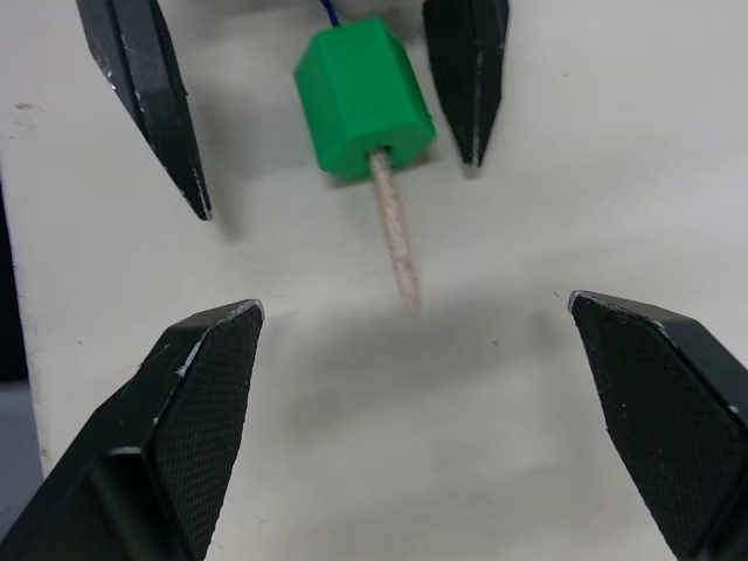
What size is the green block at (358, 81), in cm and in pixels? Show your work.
Actual size ~ 3.2 cm
Endpoints: (343, 27), (377, 148)
Size in the image = sqrt((377 - 343)**2 + (148 - 27)**2) = 126 px
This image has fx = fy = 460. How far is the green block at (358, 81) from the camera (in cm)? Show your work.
Distance = focal length * actual size / size in the image = 460 * 3.2 / 126 = 11.7 cm
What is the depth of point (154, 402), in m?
0.060
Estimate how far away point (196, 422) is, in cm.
6.7
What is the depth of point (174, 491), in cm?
6.0
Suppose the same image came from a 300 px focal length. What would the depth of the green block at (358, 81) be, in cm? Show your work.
Distance = focal length * actual size / size in the image = 300 * 3.2 / 126 = 7.6 cm
